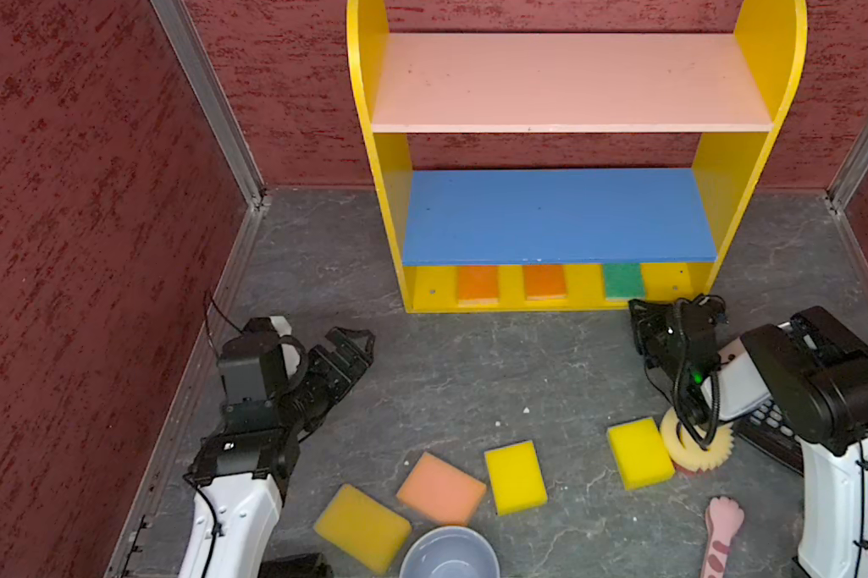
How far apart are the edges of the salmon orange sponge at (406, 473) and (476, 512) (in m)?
0.11
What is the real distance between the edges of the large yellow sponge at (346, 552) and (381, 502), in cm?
7.3
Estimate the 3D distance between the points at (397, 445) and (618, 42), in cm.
66.3
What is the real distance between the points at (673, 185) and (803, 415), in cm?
53.5
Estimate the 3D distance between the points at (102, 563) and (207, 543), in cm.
49.7
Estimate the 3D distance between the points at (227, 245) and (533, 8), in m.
0.73
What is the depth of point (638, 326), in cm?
94.4
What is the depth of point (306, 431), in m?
0.71
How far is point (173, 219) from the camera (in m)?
0.99
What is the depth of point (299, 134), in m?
1.17
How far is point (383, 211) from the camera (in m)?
0.85
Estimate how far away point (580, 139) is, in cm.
116.6
